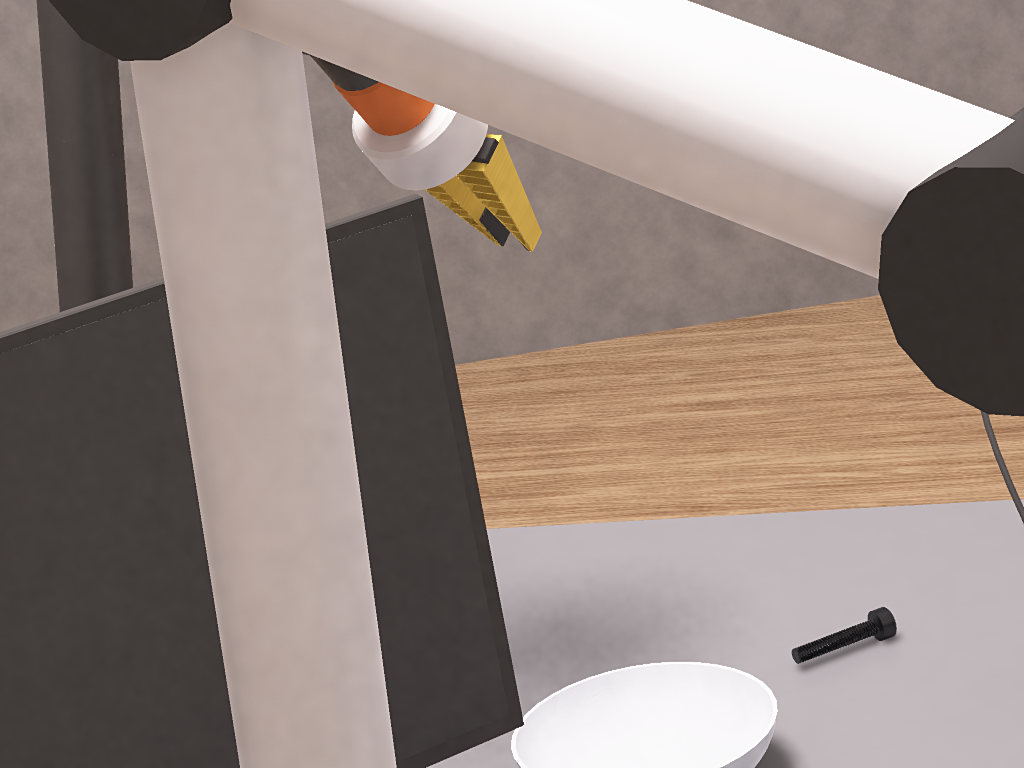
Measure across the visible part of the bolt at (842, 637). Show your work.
Real size ≈ 8.1 cm
Edge pixels: (793, 656), (894, 619)
Size in pixels = √((894 − 793)² + (656 − 619)²) = 108 px
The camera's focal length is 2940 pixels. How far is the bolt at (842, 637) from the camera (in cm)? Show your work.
Distance from the camera = focal length × real size ÷ size in pixels = 2940 × 8.1 ÷ 108 = 220.5 cm
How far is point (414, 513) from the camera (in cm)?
170.6
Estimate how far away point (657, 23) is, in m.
1.211
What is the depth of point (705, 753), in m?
1.993
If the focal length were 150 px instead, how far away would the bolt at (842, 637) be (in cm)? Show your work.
Distance from the camera = focal length × real size ÷ size in pixels = 150 × 8.1 ÷ 108 = 11.2 cm
